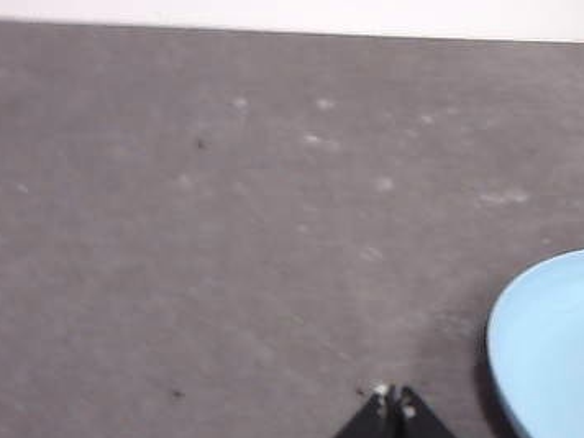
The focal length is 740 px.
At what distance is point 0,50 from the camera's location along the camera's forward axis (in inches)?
25.78

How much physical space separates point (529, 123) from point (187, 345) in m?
0.367

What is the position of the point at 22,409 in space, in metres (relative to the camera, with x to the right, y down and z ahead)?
(-0.102, 0.073, 0.298)

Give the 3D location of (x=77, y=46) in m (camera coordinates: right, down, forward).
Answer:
(-0.178, -0.145, 0.675)

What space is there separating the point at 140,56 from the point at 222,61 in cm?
6.8

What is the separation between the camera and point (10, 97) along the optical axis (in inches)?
22.34

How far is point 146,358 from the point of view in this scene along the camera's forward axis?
32.5 cm

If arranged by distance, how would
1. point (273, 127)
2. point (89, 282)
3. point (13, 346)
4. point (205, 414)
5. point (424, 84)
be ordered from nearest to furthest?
point (205, 414), point (13, 346), point (89, 282), point (273, 127), point (424, 84)

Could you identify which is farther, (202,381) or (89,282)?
(89,282)

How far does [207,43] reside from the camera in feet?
2.319

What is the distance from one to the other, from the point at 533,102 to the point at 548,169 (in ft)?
0.438

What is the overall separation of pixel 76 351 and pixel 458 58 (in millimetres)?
508

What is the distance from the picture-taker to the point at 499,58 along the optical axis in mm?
723

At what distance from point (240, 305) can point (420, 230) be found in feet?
0.414

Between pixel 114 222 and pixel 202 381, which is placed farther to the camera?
pixel 114 222

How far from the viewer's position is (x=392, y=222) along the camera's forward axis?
1.427ft

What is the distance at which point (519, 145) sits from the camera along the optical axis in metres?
0.545

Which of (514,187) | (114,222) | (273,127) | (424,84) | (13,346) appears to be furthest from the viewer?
(424,84)

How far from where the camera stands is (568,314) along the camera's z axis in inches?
13.75

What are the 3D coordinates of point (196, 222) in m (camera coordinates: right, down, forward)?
(-0.053, 0.002, 0.426)

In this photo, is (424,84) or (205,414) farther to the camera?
(424,84)

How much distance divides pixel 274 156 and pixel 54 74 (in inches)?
8.28

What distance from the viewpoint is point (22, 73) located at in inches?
24.11
